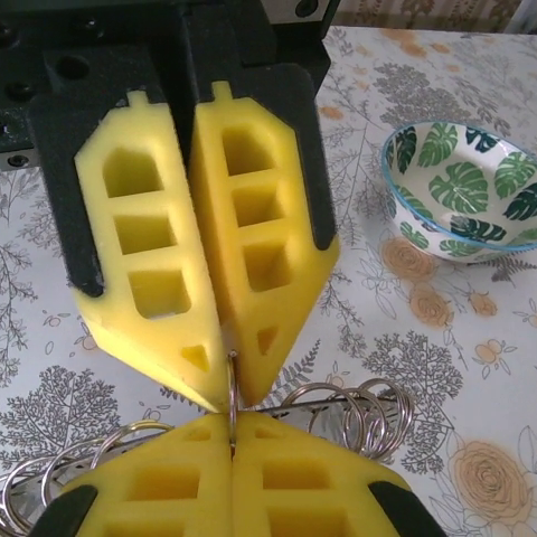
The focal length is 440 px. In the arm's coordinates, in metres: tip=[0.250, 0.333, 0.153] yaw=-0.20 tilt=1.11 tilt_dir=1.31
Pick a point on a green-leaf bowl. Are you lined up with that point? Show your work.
Green-leaf bowl: pixel (469, 190)
Where the gripper would land, going straight down: (231, 434)
Error right in the picture ≈ 0.204 m
Error up in the picture ≈ 0.223 m
Picture right, in the arm's axes = (cos(yaw), sin(yaw)) = (cos(-0.20), sin(-0.20)) = (0.980, -0.199)
Picture up, in the arm's axes = (-sin(yaw), cos(yaw)) = (0.199, 0.980)
Move = error right · picture right + error up · picture up = 0.204 · (0.980, -0.199) + 0.223 · (0.199, 0.980) = (0.244, 0.178) m
Goal = tip + move = (0.250, 0.333) + (0.244, 0.178) = (0.494, 0.511) m
Length of the move = √(0.244² + 0.178²) = 0.302 m
Lined up (within 0.02 m)? 0.302 ≥ 0.02, so no
